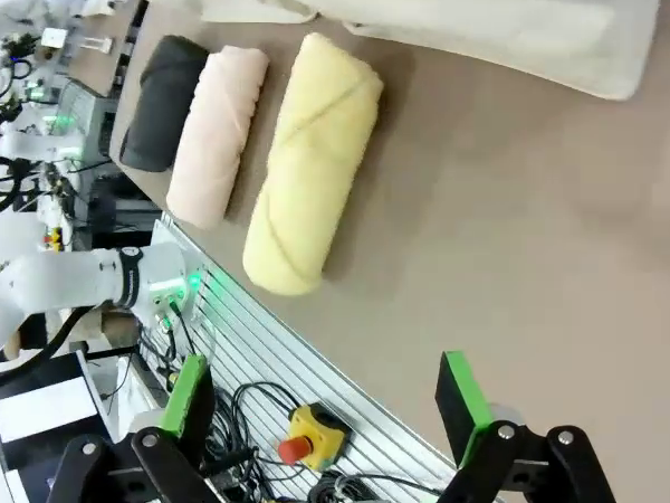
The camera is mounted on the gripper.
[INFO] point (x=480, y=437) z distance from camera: 9.4cm
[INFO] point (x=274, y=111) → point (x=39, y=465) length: 98.4cm
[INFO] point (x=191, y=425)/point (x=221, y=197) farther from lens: point (x=221, y=197)
